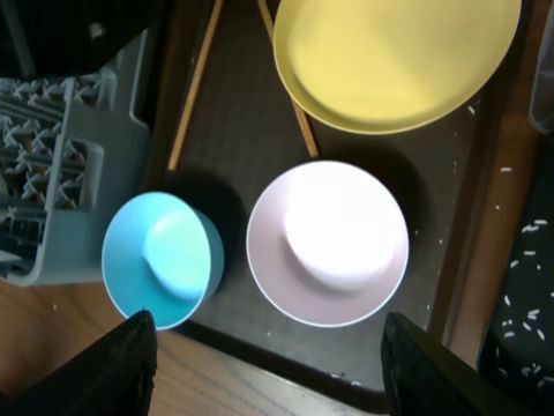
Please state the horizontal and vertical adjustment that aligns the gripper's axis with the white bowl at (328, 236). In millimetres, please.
52 millimetres right; 80 millimetres down
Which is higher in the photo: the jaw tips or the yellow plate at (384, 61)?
the yellow plate at (384, 61)
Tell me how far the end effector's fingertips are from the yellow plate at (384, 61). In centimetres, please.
approx. 28.1 centimetres
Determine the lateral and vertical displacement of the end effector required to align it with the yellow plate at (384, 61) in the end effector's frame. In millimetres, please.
98 millimetres right; 52 millimetres up
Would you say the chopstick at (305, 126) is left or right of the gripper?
right
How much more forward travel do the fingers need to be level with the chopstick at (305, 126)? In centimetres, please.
approx. 25.9 centimetres
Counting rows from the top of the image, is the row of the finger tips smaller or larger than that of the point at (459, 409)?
smaller
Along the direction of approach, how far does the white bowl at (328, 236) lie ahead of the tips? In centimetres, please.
approx. 20.0 centimetres
